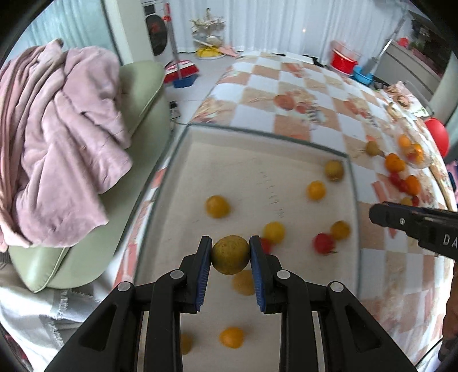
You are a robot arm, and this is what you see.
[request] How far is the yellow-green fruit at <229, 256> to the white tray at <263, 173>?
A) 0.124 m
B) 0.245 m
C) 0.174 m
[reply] A)
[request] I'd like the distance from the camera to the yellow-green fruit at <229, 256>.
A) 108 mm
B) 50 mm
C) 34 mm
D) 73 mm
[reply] A)
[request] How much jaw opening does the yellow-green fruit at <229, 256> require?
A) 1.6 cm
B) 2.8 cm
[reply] B)
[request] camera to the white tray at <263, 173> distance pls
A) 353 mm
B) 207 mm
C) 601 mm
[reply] B)
